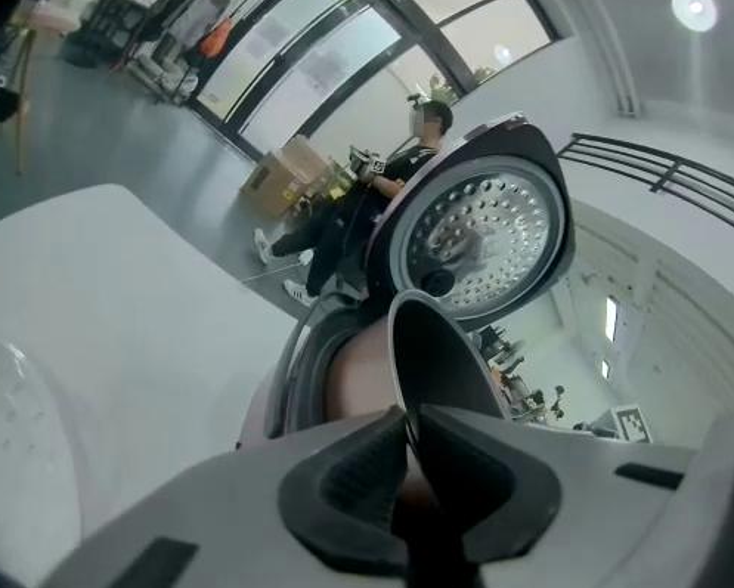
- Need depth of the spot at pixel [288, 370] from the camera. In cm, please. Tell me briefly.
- The camera sees the spot at pixel [288, 370] at a depth of 15.9cm.
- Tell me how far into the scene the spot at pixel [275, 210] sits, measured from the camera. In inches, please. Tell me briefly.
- In this image, the depth of the spot at pixel [275, 210] is roughly 83.0in.
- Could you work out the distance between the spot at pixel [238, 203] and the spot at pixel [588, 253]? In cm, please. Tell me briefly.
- The 3D distance between the spot at pixel [238, 203] and the spot at pixel [588, 253] comes to 415.6cm.
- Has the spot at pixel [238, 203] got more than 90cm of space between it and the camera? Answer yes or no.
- Yes.
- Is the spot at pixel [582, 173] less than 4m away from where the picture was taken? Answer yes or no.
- Yes.
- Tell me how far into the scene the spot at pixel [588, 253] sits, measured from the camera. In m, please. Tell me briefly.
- Seen from the camera, the spot at pixel [588, 253] lies at a depth of 2.091m.
